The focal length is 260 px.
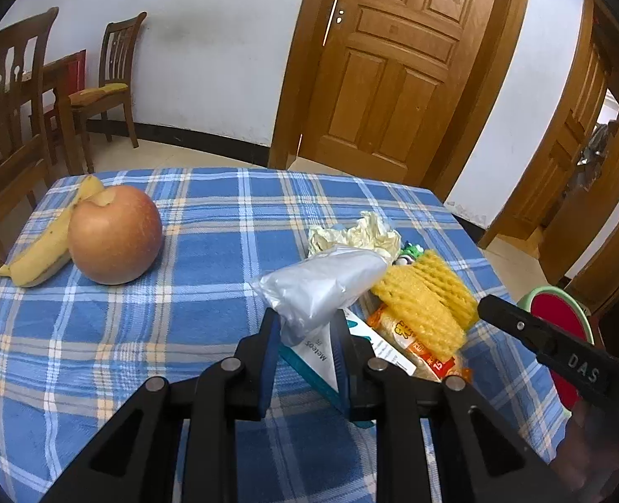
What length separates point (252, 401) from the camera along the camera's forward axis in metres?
0.064

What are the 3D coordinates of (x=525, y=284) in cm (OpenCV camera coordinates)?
(141.1, 21.9, 122.3)

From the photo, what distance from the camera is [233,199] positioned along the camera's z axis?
24.3 centimetres

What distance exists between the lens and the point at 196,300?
6.35 inches

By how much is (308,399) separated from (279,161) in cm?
134.7

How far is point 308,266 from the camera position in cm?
12.3

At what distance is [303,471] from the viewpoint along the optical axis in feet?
0.331

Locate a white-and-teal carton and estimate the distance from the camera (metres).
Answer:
(324, 362), 0.133 metres

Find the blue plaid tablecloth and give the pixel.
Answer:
(211,233)

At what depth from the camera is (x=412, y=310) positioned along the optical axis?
0.509 ft

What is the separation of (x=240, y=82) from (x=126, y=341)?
1.343 meters

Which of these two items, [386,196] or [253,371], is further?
[386,196]

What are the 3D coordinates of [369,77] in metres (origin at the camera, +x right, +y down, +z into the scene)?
(0.324, -0.927, 1.114)

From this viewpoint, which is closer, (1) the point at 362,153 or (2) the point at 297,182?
(2) the point at 297,182

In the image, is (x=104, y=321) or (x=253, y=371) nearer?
(x=253, y=371)

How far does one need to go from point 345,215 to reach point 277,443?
8.63 inches

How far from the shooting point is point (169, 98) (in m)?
1.175

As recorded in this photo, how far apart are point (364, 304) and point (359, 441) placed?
0.334ft

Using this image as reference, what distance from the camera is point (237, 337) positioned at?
0.495ft

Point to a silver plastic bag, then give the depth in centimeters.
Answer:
(324, 287), 11.1 centimeters

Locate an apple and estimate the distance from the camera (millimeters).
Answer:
[115, 241], 121 millimeters
